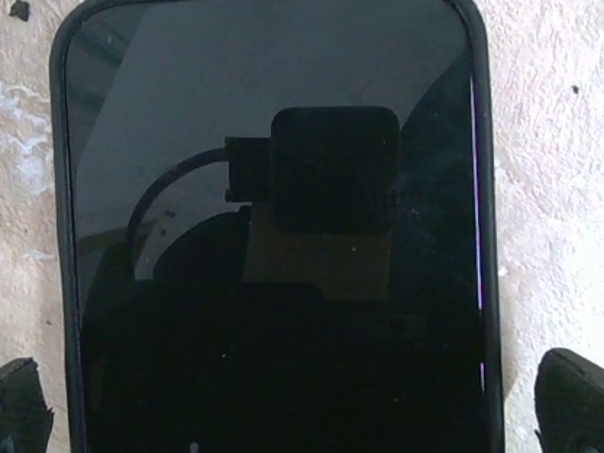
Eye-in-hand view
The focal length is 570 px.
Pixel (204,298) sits 0.10 meters from the camera.
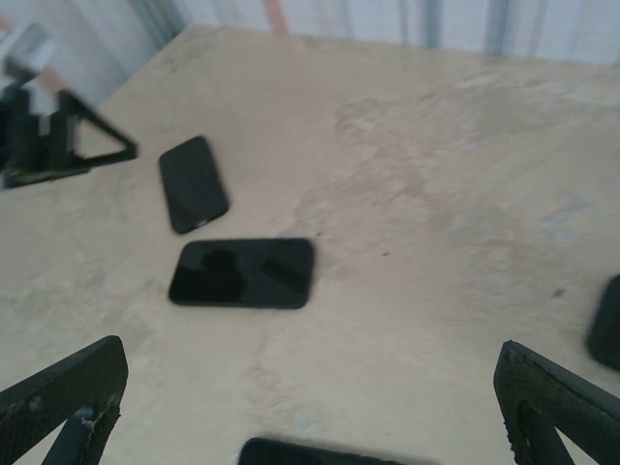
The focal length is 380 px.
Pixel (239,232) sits 0.42 meters from the camera.
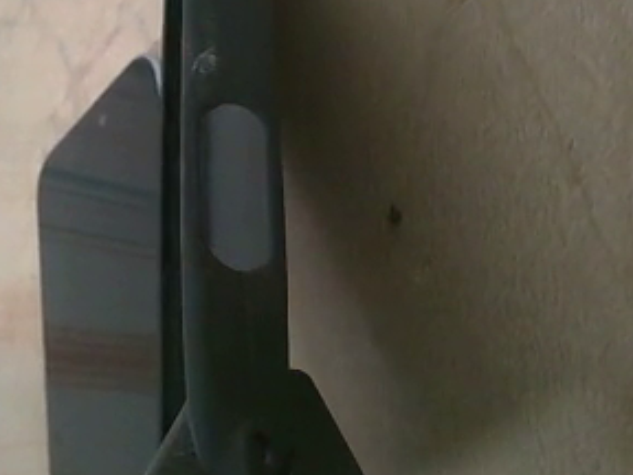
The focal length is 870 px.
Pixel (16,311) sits 0.31 meters from the camera.
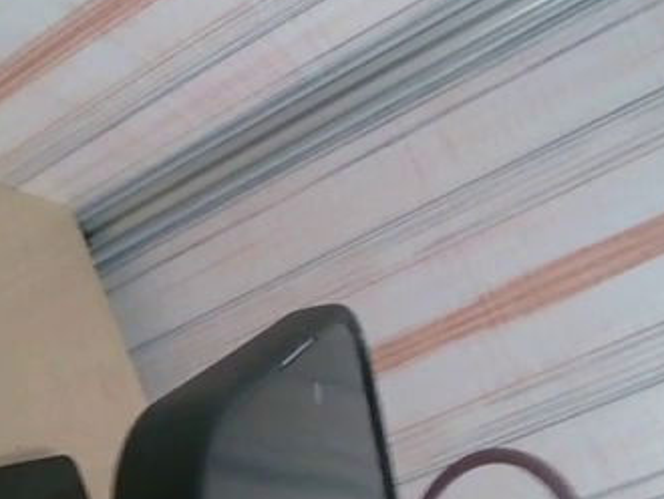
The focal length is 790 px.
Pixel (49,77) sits 0.58 meters from the camera.
